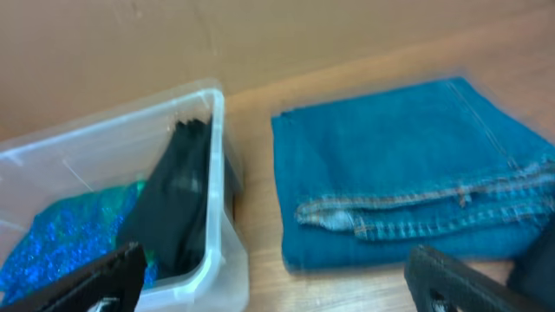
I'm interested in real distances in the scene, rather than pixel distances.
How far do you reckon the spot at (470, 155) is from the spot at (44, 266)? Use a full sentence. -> The segment joining the spot at (470, 155) and the spot at (44, 266) has a length of 54.8 centimetres.
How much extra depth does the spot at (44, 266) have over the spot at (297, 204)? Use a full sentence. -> The depth of the spot at (44, 266) exceeds that of the spot at (297, 204) by 4.8 centimetres.
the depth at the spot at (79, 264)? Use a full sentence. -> Relative to the camera, the spot at (79, 264) sits at a depth of 35.2 centimetres.
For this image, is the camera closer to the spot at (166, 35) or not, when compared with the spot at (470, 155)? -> no
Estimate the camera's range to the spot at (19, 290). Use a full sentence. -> In camera coordinates, the spot at (19, 290) has a depth of 35.3 centimetres.
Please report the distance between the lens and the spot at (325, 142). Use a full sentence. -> Measured from the camera, the spot at (325, 142) is 38.1 centimetres away.
